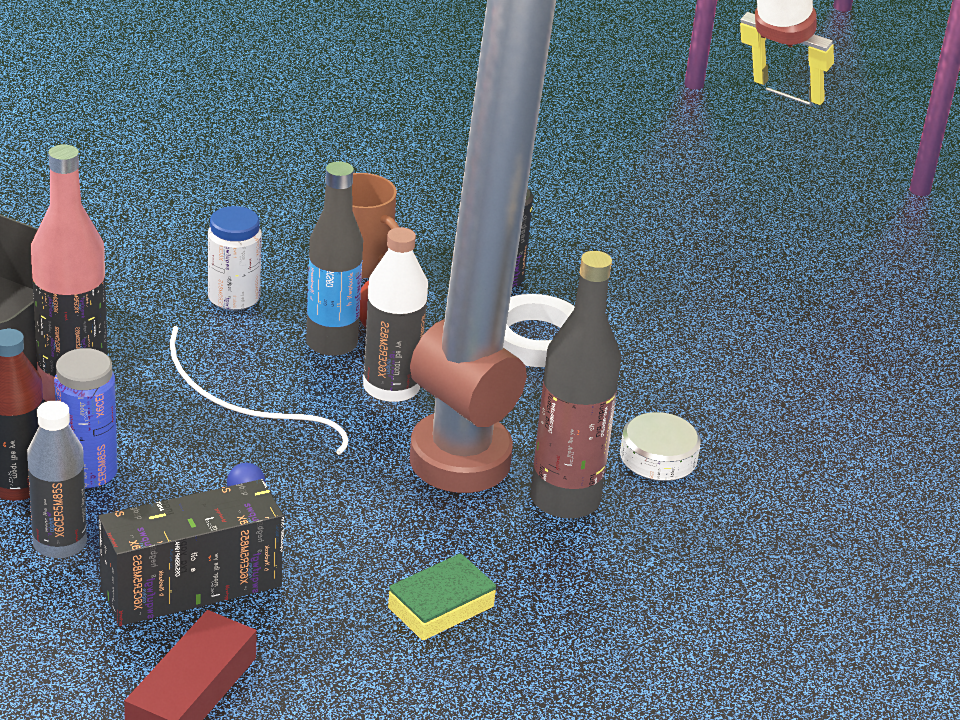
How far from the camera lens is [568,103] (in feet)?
9.71

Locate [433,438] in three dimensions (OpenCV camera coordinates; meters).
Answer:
(-0.050, 0.084, 2.267)

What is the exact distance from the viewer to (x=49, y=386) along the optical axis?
7.578 ft

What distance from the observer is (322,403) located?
7.750 ft

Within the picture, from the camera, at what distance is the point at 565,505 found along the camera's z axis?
2.22 metres

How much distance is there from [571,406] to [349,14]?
3.807ft

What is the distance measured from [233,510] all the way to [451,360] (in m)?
0.28

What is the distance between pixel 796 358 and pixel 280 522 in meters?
0.73

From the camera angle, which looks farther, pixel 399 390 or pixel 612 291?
pixel 612 291

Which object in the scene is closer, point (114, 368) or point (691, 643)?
point (691, 643)

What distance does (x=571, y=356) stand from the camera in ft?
6.97

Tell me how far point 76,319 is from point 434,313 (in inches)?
18.10

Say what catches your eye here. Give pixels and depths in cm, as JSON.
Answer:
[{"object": "box", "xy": [190, 551], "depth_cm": 203.4}, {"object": "sponge", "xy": [441, 596], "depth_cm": 207.7}]

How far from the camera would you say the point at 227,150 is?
2787 millimetres

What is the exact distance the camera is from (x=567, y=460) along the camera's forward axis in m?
2.19

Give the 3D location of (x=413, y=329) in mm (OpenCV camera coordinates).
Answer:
(-73, -33, 2325)

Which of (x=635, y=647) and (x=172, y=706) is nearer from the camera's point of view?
(x=172, y=706)

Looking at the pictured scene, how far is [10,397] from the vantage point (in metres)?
2.11
